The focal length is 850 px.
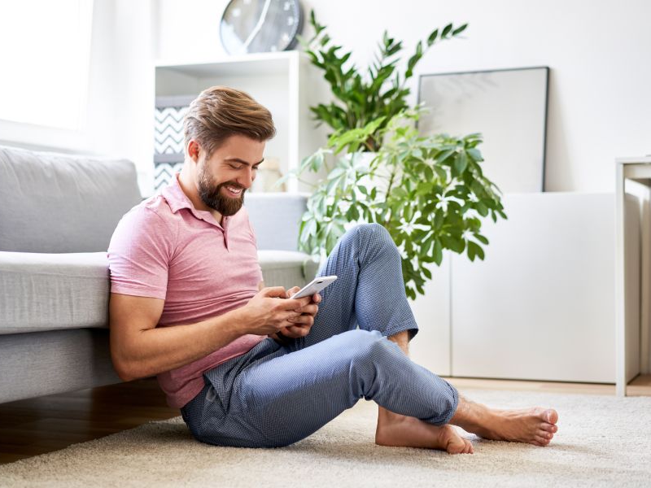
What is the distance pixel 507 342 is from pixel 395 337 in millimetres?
1350

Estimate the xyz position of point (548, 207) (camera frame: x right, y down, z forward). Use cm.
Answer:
(78, -13, 297)

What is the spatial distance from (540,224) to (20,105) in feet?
6.60

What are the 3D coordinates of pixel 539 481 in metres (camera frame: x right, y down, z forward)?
(0.38, 0.42, 1.51)

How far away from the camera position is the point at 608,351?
295 centimetres

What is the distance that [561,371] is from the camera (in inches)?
118

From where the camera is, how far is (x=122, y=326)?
168cm

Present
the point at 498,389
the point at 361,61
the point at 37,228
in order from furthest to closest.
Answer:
the point at 361,61 > the point at 498,389 > the point at 37,228

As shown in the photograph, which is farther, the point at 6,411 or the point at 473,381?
the point at 473,381

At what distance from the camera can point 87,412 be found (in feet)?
7.86

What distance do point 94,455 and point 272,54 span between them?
6.86 ft

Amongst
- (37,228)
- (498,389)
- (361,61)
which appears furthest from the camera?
(361,61)

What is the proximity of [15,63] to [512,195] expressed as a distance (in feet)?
6.36

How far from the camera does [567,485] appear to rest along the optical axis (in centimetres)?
148

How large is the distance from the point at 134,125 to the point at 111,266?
221 cm

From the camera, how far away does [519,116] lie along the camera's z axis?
3.30 metres

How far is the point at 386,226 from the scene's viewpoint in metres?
2.72

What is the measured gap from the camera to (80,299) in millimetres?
1717

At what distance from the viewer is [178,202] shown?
178 centimetres

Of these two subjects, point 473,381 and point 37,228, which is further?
point 473,381

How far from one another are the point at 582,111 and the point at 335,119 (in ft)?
3.13

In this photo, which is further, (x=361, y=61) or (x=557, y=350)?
(x=361, y=61)

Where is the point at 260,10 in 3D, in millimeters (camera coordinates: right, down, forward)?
(-276, -995, 3630)
